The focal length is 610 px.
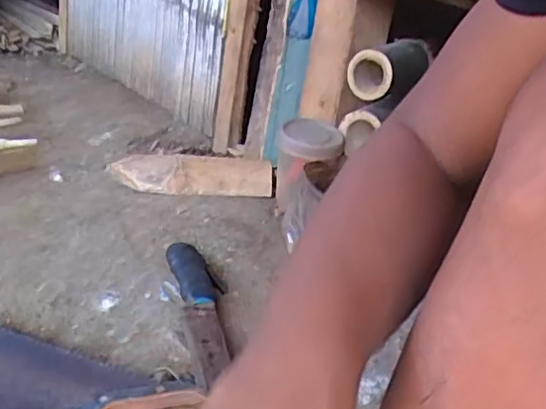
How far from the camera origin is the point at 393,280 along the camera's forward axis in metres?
0.309

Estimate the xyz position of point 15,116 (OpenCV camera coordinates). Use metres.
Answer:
(-0.489, -0.168, 1.136)

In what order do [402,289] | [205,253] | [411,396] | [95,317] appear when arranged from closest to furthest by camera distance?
[411,396] < [402,289] < [95,317] < [205,253]

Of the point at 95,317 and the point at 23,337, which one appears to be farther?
the point at 95,317

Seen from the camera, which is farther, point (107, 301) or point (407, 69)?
point (407, 69)

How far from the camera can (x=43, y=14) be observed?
76.75 inches

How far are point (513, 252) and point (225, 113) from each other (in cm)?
107.1

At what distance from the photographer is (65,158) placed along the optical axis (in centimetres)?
113.7

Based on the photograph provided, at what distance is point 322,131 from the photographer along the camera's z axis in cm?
100.7

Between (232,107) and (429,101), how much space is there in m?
0.931

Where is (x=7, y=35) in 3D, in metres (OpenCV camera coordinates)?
(-0.800, -0.511, 1.802)

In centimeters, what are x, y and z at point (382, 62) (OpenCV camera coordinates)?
(17.1, -22.2, 96.0)

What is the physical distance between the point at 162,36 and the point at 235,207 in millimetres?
514

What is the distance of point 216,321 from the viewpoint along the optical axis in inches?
29.76

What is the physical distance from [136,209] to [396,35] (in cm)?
56.1

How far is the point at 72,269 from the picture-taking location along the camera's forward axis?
826 millimetres

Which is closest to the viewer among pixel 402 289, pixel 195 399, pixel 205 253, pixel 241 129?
pixel 402 289

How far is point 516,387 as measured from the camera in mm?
225

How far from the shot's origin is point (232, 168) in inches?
42.31

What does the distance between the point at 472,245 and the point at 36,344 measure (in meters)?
0.559

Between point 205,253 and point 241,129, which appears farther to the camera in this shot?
point 241,129

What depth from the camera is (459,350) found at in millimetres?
233

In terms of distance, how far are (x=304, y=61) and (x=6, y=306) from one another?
66.3 cm
